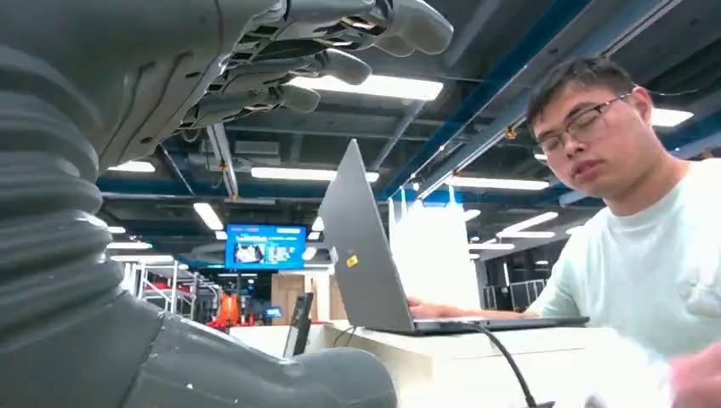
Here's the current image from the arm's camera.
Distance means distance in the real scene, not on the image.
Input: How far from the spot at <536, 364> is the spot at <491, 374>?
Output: approximately 1.9 inches
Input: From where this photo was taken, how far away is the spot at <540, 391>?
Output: approximately 13.6 inches
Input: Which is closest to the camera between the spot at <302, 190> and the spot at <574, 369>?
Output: the spot at <574, 369>
